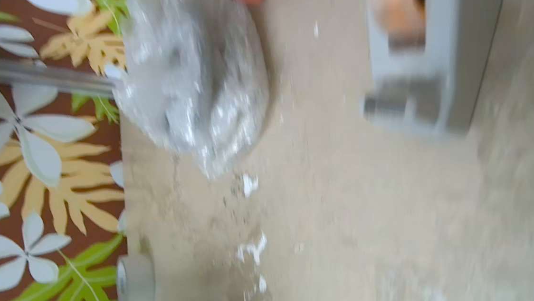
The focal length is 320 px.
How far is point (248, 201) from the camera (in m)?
0.348
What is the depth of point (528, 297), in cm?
15.6
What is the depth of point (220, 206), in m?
0.396
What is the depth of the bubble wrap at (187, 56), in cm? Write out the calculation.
True size ~ 15.1 cm
Opposite edges: (121, 110), (246, 9)
Apparent size = sqrt((246 - 121)**2 + (110 - 9)**2) = 161 px
Depth = focal length * true size / apparent size = 320 * 15.1 / 161 = 30.0 cm
